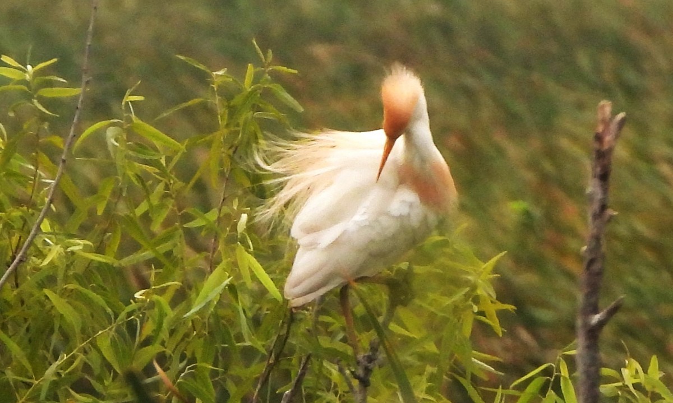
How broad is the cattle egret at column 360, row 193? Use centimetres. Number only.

19.6

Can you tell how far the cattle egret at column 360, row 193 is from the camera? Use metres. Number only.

1.545

